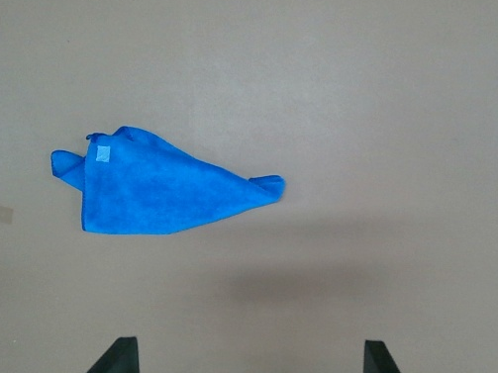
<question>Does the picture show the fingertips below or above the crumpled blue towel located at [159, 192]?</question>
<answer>below</answer>
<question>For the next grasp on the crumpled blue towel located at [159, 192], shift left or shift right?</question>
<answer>left</answer>
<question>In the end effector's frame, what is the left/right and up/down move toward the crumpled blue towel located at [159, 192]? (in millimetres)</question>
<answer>left by 153 mm and up by 39 mm</answer>
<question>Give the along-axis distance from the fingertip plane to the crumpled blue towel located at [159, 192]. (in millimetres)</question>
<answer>378 mm</answer>
